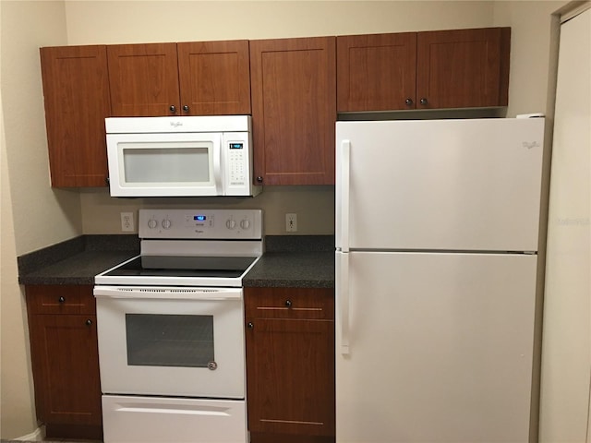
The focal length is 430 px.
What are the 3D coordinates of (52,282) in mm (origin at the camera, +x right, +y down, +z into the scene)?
(-1192, 301, 2104)

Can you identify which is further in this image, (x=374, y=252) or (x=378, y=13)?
(x=378, y=13)

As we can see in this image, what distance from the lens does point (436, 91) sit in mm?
2141

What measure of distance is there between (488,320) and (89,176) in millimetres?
2103

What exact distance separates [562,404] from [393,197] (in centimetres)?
103

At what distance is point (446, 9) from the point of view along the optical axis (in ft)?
7.68

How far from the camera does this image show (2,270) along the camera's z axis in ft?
6.80

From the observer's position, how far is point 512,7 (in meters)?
2.06

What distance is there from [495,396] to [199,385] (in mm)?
1342

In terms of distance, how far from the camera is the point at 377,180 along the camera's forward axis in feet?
5.66

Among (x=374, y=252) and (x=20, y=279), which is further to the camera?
(x=20, y=279)

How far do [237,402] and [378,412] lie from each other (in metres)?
0.67

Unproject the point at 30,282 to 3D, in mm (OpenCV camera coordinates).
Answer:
(-1299, 302, 2109)

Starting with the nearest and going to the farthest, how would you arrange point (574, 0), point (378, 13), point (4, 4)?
point (574, 0) → point (4, 4) → point (378, 13)

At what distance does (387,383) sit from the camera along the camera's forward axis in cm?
185

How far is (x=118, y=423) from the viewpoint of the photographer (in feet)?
7.07

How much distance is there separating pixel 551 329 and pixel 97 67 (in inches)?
97.3

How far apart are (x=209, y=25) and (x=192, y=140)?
77 cm

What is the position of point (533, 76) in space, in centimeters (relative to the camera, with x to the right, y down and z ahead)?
(100, -61, 181)

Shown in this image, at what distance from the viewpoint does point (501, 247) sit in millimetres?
1715

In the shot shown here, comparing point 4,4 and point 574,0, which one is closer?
point 574,0

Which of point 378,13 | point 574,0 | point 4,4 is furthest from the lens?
point 378,13

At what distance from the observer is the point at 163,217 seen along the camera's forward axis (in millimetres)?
2559
